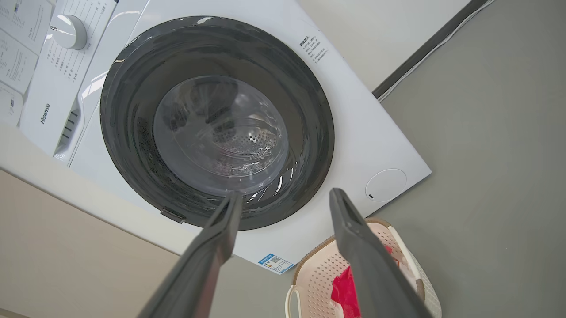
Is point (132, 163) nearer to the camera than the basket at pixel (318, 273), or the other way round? Point (132, 163)
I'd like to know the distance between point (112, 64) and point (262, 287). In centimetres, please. About 88.0 centimetres
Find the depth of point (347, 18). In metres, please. About 0.902 metres
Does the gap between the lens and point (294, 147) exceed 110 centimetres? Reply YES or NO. NO
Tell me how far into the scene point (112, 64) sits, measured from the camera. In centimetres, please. About 39.6 centimetres
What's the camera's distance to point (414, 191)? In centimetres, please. About 61.8 centimetres
